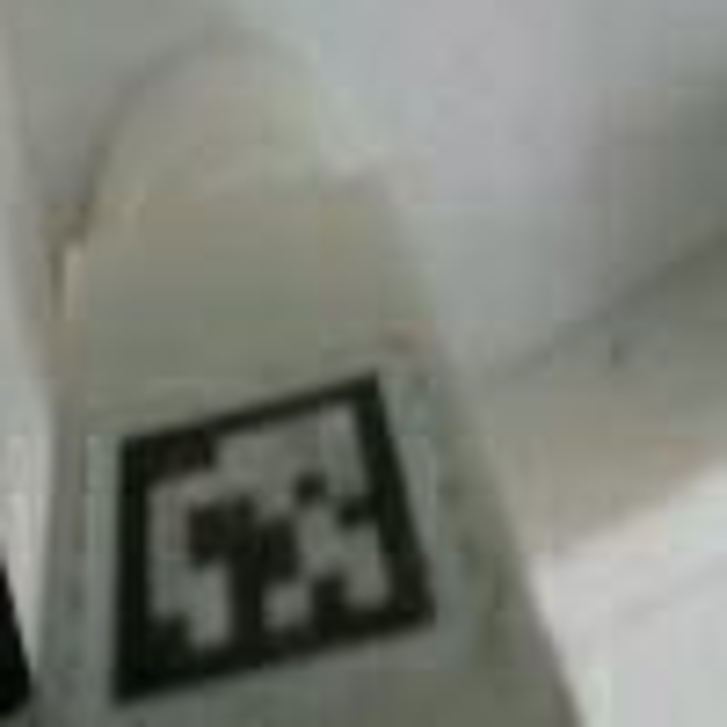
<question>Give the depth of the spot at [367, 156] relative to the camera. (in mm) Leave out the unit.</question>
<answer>140</answer>
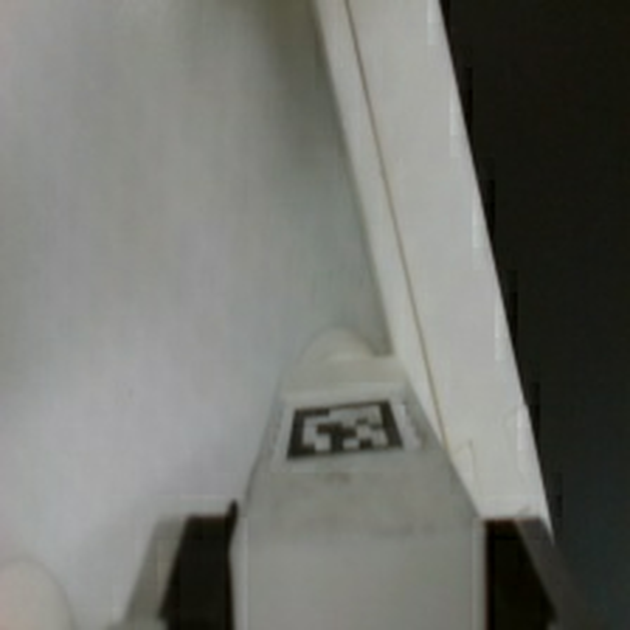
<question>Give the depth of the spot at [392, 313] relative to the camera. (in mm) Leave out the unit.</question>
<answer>114</answer>
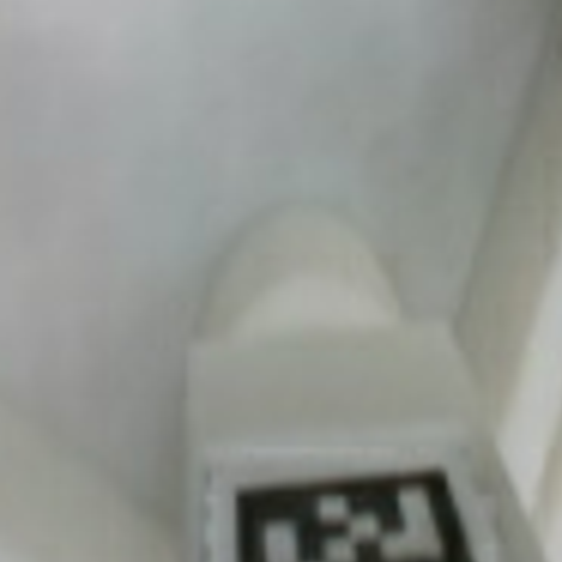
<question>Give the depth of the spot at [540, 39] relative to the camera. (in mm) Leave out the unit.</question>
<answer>143</answer>
